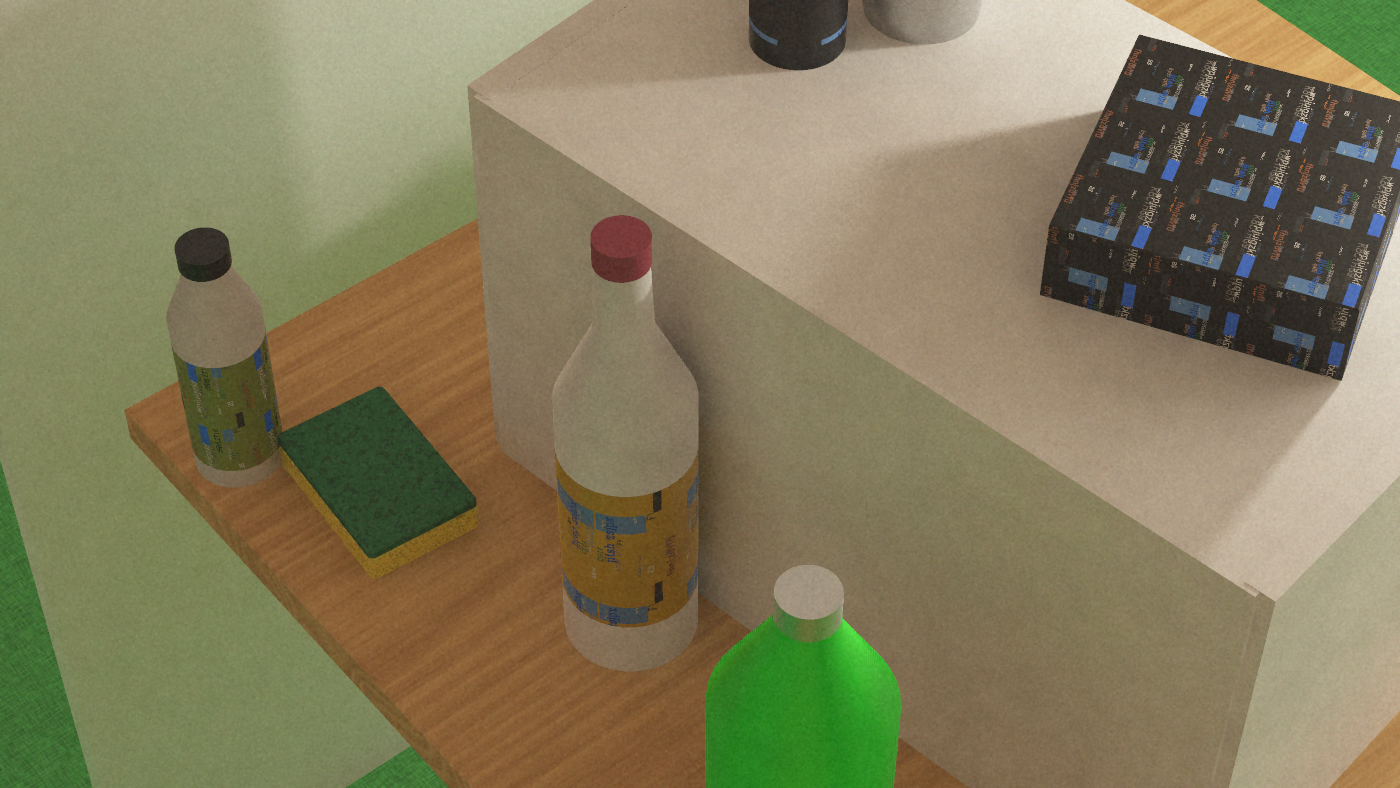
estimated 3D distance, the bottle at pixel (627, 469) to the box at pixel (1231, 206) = 33 cm.
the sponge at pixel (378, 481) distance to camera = 159 cm.
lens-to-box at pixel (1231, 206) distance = 131 cm.
